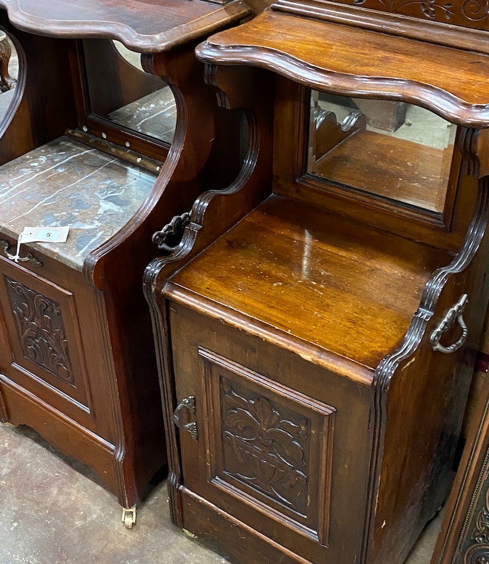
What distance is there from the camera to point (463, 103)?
1.18m

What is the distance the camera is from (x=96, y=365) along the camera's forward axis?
6.10 ft

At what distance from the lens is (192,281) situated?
1.57 m

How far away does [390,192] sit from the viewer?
1611 mm

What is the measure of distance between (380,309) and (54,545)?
1.18m

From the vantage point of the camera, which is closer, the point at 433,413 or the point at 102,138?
the point at 433,413

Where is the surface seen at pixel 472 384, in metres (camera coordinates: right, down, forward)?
(0.61, 0.27, 1.97)

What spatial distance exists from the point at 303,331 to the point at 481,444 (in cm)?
52

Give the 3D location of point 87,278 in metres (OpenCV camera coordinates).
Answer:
(-0.35, -0.01, 1.62)

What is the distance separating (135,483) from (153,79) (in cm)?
110

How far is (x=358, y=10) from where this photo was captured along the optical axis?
4.77 feet

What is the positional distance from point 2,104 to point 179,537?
169 centimetres

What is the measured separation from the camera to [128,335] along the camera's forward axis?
1.79m

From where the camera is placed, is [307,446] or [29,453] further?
[29,453]

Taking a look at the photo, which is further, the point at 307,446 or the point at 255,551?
the point at 255,551

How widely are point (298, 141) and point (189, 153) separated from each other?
0.25 meters

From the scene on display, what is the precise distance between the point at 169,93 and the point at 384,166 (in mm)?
652

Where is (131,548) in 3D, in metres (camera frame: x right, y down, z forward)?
(-0.31, 0.74, 2.02)

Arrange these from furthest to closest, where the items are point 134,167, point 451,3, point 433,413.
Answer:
1. point 134,167
2. point 433,413
3. point 451,3

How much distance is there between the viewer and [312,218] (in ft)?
5.65

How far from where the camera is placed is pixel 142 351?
186cm

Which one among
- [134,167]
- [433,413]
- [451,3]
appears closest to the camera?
[451,3]

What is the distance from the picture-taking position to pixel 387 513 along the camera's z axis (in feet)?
5.23
